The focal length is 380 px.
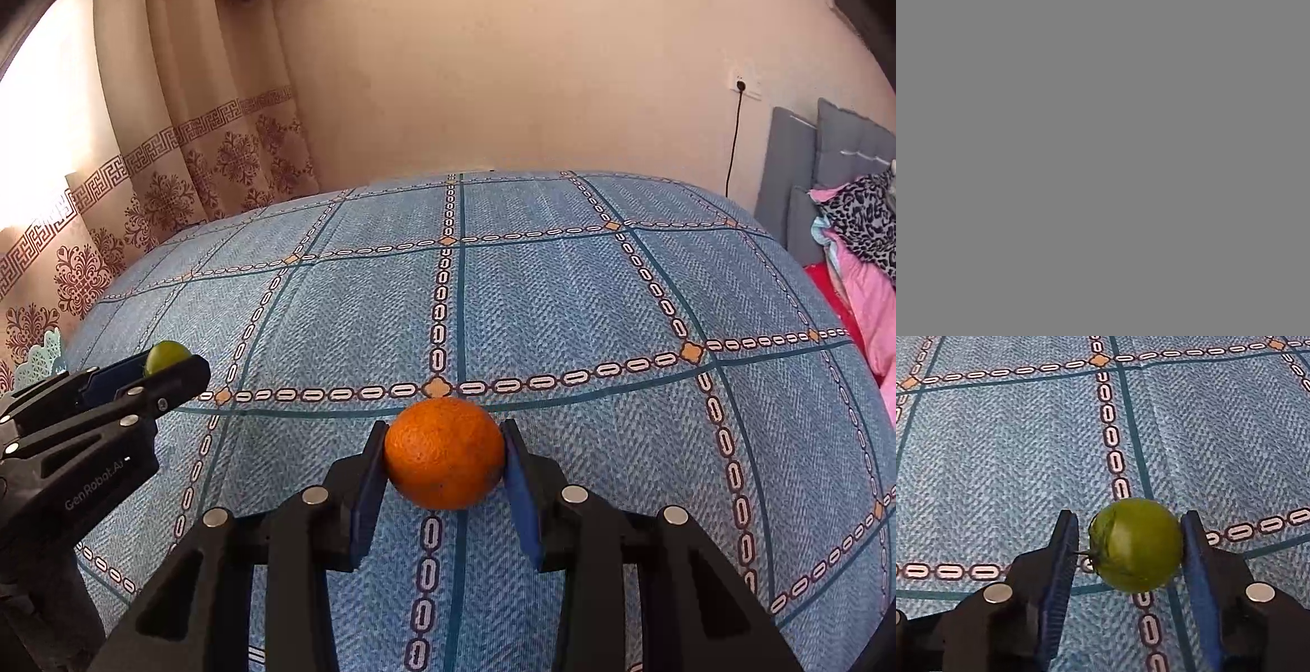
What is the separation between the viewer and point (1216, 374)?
0.214 meters

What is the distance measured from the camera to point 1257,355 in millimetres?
222

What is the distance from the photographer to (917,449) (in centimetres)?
18.9

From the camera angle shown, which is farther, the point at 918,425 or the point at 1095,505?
the point at 918,425

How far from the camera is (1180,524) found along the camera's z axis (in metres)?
0.117

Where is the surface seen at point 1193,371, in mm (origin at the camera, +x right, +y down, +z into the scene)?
(55, -80, 216)

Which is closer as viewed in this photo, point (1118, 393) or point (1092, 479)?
point (1092, 479)

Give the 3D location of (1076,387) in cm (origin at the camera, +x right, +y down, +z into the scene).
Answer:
(-1.6, -6.6, 21.1)

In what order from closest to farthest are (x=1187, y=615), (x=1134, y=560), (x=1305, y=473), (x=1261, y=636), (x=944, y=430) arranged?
(x=1261, y=636) → (x=1134, y=560) → (x=1187, y=615) → (x=1305, y=473) → (x=944, y=430)

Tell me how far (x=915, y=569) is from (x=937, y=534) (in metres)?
0.020

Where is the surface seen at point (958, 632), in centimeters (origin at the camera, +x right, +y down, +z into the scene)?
(-2.9, 2.7, 7.0)

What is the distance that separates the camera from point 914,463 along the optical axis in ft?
0.602

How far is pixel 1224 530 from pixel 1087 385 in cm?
11.4

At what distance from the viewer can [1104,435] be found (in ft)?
0.627

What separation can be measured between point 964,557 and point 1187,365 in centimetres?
16.9

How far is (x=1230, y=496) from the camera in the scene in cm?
16.7

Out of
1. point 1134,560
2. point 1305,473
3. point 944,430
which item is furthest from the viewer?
point 944,430

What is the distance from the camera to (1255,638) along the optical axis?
7.1 centimetres

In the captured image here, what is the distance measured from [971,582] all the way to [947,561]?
0.015m

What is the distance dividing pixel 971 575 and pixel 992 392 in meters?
0.112

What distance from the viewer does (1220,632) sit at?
73 mm

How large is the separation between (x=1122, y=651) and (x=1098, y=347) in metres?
0.186

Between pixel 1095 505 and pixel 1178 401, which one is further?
pixel 1178 401
